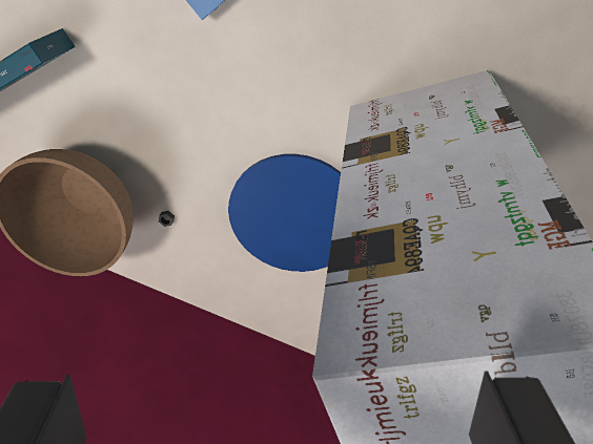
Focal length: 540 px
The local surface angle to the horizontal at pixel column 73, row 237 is 53°.
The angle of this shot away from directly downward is 33°.
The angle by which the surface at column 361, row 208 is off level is 90°.
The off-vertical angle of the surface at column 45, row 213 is 40°.
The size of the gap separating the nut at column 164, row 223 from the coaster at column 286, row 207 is 41 millimeters.
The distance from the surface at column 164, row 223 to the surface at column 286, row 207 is 90 millimeters.
